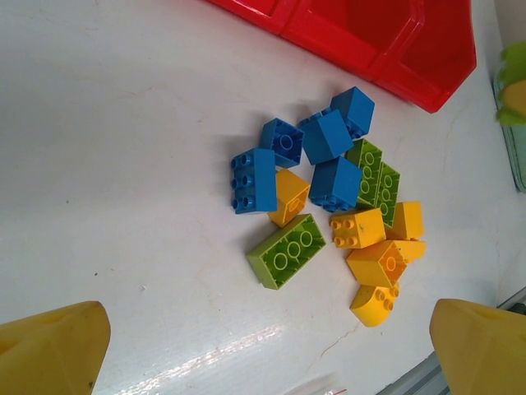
To bring the tool in line with the orange-yellow bricks seen at <374, 259>, nudge it right.
From the end effector fingertips to the blue bricks seen at <329, 136> it is 22.1 centimetres.
Measured sideways from the fingers, the position of the long lime brick is 1.6 centimetres right.
Ignoring sideways offset, the long lime brick is ahead of the fingertips along the gripper's axis by 14.5 centimetres.
